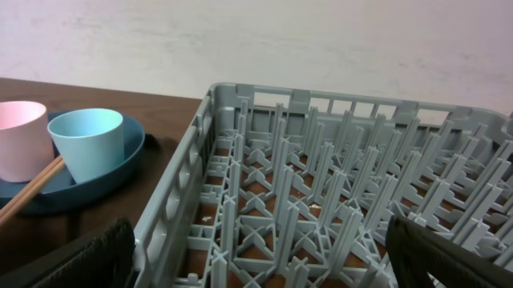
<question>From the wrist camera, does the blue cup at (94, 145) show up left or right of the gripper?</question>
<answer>left</answer>
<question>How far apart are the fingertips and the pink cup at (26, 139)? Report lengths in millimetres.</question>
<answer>324 mm</answer>
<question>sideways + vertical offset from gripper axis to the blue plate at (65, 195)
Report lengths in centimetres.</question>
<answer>left 19.7 cm, down 9.0 cm</answer>
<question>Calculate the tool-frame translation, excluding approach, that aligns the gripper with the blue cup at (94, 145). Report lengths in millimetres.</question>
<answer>left 174 mm, down 48 mm</answer>
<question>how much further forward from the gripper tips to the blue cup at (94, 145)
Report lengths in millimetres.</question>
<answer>182 mm</answer>
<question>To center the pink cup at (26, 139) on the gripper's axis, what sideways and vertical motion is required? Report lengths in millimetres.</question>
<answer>left 258 mm, down 46 mm</answer>
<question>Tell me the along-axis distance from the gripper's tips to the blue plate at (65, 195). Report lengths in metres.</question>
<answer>0.147 m</answer>
